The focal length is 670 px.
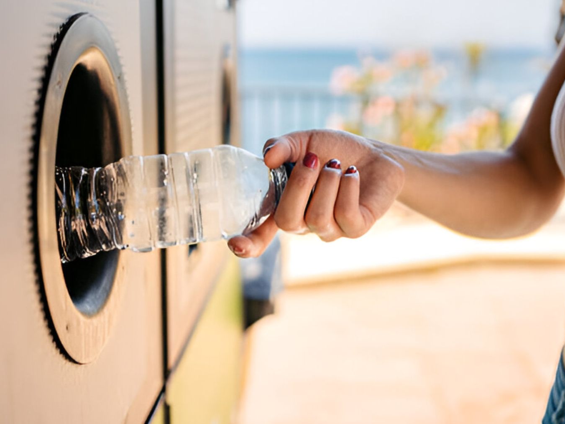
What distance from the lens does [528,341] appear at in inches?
131

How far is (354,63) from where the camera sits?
27.5m

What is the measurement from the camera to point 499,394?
2.86 metres

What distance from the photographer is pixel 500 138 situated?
5.34 meters

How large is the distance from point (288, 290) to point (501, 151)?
2.83 m

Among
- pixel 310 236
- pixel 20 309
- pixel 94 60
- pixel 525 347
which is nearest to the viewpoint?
pixel 20 309

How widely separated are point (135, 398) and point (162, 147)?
1.16ft

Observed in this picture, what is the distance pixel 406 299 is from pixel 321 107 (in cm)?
229

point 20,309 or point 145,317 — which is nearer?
point 20,309

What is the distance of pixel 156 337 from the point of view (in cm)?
98

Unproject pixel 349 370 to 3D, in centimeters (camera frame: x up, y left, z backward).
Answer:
(-72, -31, -306)

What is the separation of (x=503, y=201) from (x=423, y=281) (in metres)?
3.06

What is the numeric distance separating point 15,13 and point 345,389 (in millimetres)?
2622

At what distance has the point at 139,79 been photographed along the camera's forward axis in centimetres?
85

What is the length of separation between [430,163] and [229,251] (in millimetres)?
1012

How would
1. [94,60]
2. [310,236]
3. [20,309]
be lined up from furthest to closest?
[310,236]
[94,60]
[20,309]

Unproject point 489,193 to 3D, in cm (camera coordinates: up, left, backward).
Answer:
(3, -35, -112)

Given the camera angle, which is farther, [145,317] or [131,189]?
[145,317]

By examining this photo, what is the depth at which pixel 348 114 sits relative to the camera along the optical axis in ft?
18.1

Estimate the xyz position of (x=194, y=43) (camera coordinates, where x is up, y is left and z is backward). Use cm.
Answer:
(31, 16, -124)

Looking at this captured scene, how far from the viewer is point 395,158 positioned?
0.94 m

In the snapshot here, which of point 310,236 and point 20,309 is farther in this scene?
point 310,236

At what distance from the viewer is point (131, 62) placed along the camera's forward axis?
0.81 m
